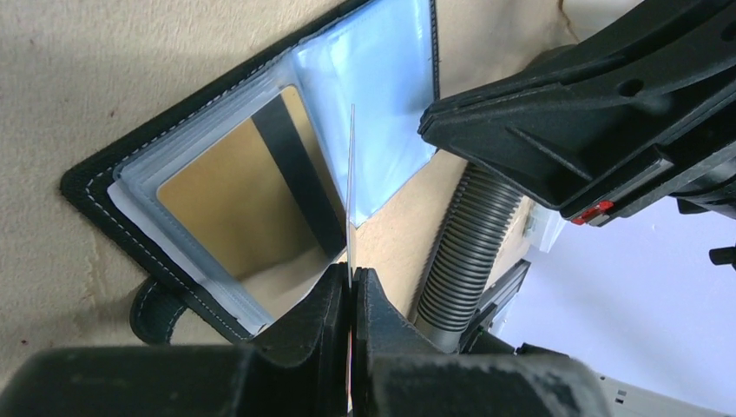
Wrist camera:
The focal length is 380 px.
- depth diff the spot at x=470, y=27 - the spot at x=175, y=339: 7.7 centimetres
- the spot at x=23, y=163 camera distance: 8.5 centimetres
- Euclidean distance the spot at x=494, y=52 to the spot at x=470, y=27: 4.7 centimetres
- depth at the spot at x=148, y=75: 9.7 centimetres
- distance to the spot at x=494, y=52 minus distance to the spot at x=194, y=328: 11.1 centimetres
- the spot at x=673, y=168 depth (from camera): 15.9 centimetres
